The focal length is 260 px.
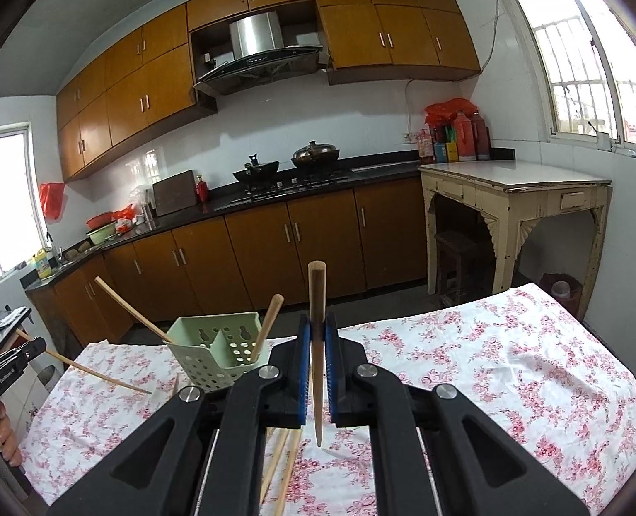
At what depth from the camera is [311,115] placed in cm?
171.6

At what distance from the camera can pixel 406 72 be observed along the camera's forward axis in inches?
55.03

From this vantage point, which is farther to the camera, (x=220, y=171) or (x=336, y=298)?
(x=220, y=171)

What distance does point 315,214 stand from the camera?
143.1cm

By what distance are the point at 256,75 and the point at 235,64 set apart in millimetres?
248

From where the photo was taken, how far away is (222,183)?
6.193ft

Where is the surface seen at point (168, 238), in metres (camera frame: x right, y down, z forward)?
(-0.966, -0.128, 1.449)

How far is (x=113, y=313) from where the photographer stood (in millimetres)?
1501

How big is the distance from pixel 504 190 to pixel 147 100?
210.6 centimetres

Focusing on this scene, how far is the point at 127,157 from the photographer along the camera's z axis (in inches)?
68.86

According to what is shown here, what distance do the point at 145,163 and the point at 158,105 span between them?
27.22 inches

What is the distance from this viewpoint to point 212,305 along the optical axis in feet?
5.409

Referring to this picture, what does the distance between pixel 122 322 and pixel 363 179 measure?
2.083 metres

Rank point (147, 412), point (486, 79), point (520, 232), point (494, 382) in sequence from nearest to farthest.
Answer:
point (494, 382) < point (147, 412) < point (520, 232) < point (486, 79)

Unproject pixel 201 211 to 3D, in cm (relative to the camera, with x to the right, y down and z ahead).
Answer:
(-75.9, -30.5, 152.8)

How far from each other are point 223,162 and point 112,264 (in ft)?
3.984

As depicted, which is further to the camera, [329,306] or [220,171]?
[220,171]

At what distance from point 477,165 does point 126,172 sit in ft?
8.921

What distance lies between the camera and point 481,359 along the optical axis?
12.76 inches

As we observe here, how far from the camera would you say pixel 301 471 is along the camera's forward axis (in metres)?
0.227

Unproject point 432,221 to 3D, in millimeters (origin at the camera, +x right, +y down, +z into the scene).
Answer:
(659, -209, 1356)

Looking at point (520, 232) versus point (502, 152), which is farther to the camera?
point (502, 152)

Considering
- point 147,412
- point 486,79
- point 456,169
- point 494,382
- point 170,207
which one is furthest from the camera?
point 170,207
